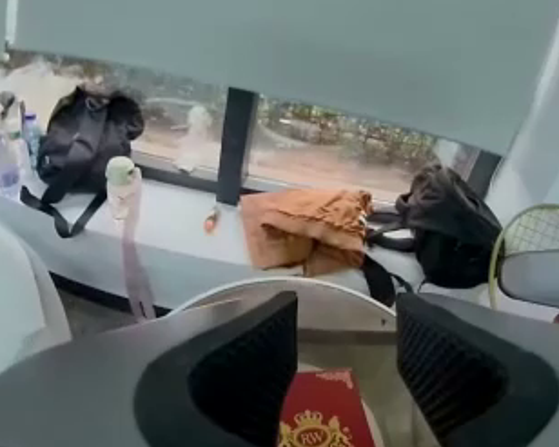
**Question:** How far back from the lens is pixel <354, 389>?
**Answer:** 0.407 m

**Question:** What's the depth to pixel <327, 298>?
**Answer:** 0.645 m

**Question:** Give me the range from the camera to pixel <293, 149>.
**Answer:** 0.964 m

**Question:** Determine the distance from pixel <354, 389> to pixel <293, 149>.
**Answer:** 0.768 m

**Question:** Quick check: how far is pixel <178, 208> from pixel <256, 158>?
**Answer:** 0.313 m

